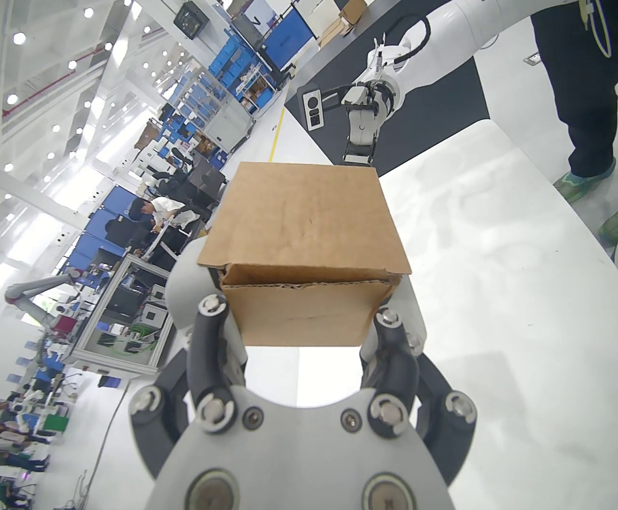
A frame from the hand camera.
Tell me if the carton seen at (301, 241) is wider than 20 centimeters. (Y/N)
N
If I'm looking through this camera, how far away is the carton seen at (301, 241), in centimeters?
10.1 centimeters
